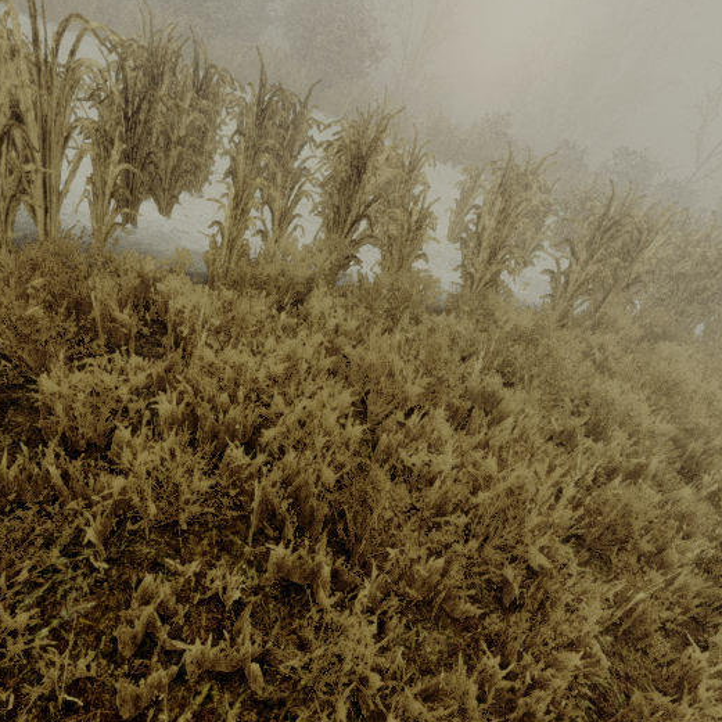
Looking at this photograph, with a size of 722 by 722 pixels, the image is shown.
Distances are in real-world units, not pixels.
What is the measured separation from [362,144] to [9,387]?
4.18m

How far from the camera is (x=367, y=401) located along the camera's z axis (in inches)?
132

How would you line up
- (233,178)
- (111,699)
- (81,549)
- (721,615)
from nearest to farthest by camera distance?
(111,699), (81,549), (721,615), (233,178)

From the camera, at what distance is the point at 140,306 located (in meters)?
3.61

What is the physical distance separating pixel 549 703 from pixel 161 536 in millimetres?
1954

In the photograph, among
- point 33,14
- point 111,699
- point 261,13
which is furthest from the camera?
point 261,13

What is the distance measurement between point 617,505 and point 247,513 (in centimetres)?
240

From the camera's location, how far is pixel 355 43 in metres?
21.9

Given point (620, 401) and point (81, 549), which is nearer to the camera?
point (81, 549)

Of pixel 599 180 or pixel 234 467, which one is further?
pixel 599 180

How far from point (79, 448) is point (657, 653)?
11.3 feet

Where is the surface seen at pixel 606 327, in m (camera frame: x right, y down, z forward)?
(3.55, -0.47, 6.57)

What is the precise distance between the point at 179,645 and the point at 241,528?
2.32ft

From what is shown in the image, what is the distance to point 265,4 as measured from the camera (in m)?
24.5

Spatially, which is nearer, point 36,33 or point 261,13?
point 36,33

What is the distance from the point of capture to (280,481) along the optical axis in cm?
239

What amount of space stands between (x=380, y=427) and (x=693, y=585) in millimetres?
2212

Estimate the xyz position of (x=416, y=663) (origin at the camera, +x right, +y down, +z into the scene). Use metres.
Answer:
(0.26, 1.44, 2.09)

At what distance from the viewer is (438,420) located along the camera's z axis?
3.04 meters

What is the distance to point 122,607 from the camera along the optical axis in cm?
185

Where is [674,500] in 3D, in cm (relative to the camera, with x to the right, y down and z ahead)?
(239, 108, 345)

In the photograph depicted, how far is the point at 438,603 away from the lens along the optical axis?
222 cm

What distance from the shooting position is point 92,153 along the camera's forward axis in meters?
3.61
